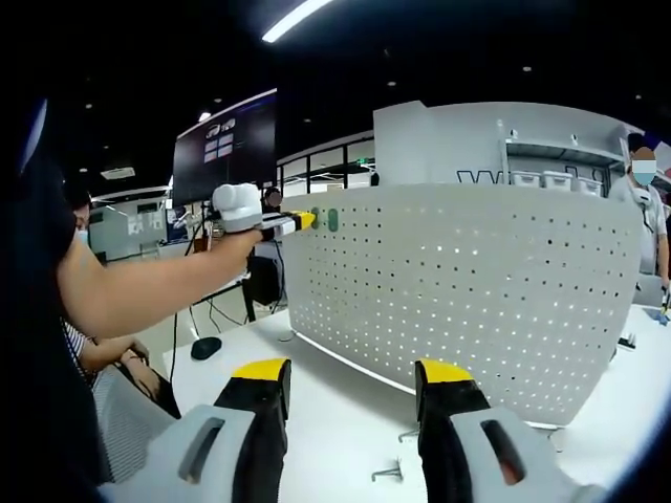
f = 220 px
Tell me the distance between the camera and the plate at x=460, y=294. 280 mm.
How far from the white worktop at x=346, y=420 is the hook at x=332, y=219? 369 mm.
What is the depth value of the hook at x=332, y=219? 418 mm.
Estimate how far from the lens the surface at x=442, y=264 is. 292 mm.
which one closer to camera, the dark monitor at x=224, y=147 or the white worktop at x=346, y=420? The white worktop.
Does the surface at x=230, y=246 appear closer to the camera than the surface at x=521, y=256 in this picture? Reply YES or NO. NO.
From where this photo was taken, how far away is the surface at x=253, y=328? 615 mm.
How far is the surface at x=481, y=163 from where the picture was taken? 2169 mm.
